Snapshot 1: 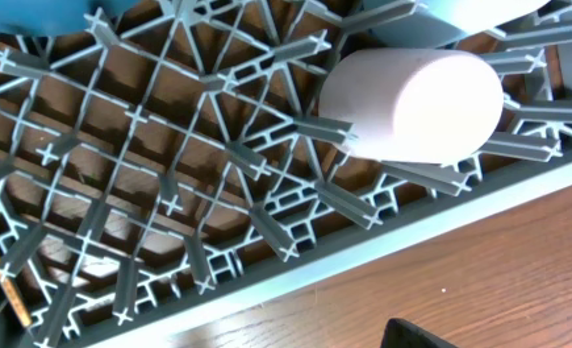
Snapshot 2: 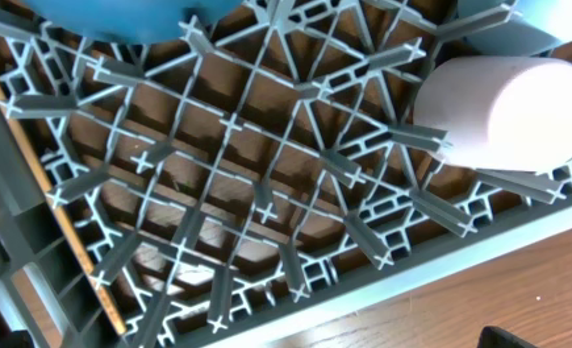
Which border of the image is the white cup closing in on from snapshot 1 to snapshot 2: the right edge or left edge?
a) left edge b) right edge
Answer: b
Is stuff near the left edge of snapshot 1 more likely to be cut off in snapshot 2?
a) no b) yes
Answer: a
